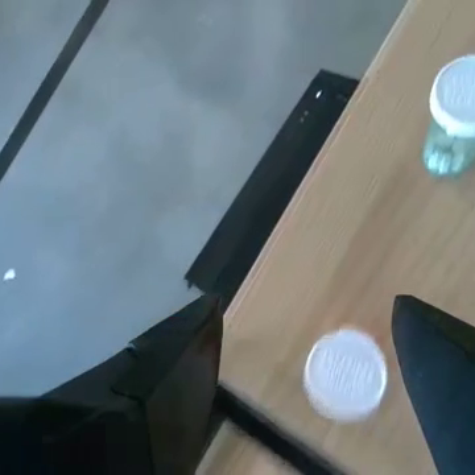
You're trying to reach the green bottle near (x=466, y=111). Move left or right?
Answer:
Should be right.
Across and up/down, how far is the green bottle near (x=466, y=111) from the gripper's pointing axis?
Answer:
Shift 5.2 cm to the right and 4.8 cm up.
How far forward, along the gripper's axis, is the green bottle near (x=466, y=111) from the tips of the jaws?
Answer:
About 4.9 cm, forward only.
